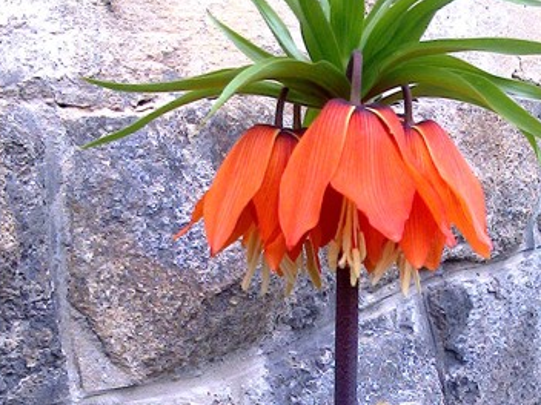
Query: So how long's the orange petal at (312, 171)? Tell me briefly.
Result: Maybe 86 mm.
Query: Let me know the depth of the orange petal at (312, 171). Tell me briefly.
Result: Close to 886 mm.
